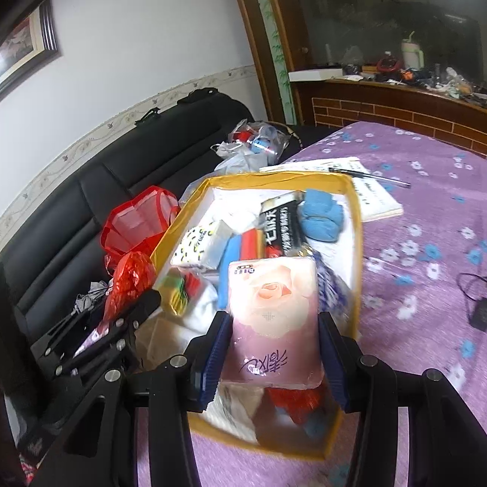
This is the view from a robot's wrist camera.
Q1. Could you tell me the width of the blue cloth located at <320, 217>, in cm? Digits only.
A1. 5.5

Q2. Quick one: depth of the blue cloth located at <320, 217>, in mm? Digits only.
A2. 254

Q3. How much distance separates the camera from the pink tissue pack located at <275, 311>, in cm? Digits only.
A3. 12.0

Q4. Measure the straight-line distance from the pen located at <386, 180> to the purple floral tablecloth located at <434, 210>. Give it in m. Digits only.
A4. 0.098

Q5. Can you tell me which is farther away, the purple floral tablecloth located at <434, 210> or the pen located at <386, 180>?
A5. pen

